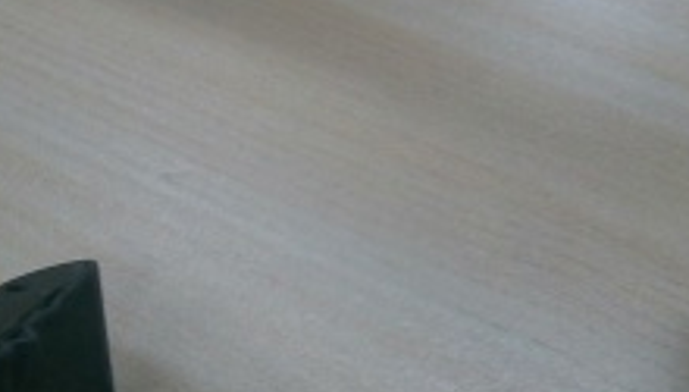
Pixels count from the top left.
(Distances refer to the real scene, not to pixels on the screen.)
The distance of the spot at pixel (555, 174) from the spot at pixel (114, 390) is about 3.2 in.
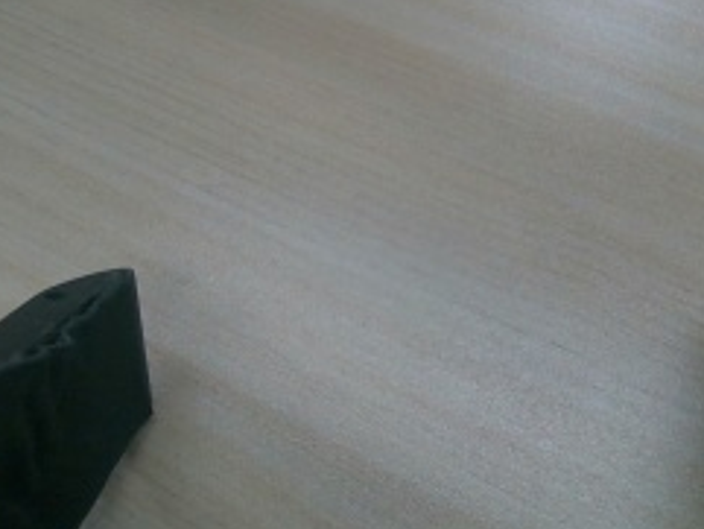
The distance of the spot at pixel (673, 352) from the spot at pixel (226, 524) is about 3.0 in.
